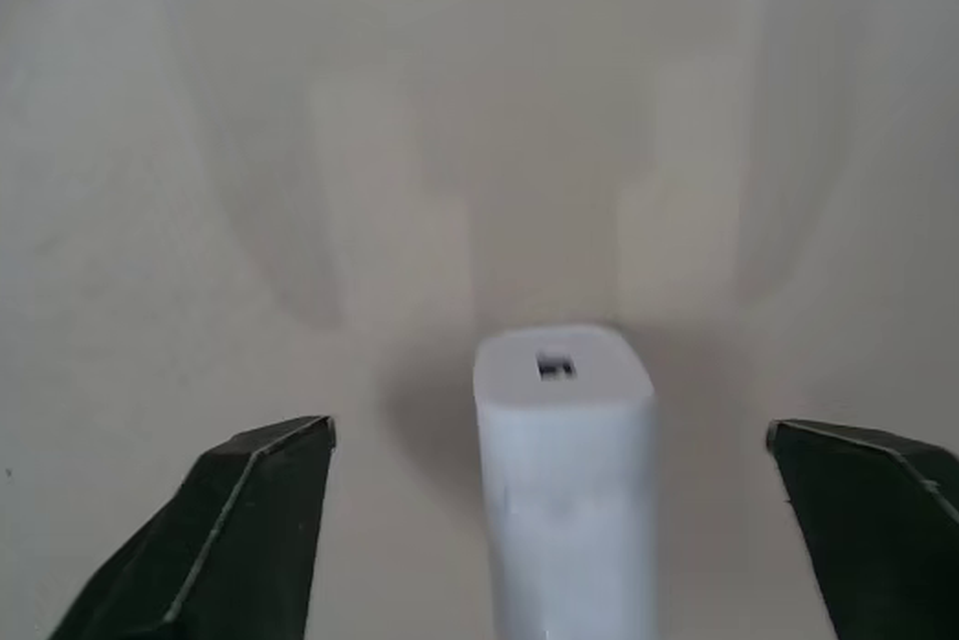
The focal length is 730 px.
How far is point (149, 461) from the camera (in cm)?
12.7
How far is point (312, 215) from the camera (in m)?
0.11
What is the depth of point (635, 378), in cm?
9.9
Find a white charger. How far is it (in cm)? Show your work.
Location: (563, 514)
Edge pixels: (489, 536), (655, 520)
Size in pixels = √((655 - 489)² + (536 - 520)²) = 167 px
True size ≈ 2.2 cm
Distance = focal length × true size / size in pixels = 730 × 2.2 / 167 = 9.6 cm
